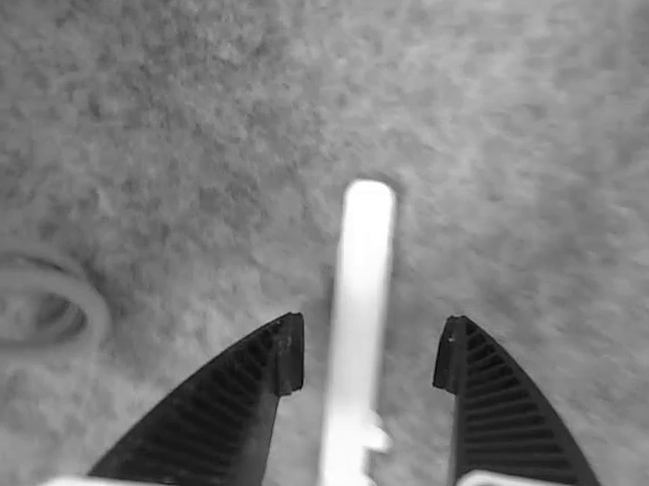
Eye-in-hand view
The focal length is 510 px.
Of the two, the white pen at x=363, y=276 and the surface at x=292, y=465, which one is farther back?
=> the surface at x=292, y=465
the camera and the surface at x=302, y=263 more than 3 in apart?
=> yep
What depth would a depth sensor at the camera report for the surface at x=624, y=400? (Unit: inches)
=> 5.8 in
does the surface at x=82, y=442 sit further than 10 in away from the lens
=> nope
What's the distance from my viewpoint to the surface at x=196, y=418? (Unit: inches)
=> 3.6 in
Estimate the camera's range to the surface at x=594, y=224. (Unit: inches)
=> 5.2 in
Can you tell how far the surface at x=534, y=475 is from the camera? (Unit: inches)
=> 3.0 in
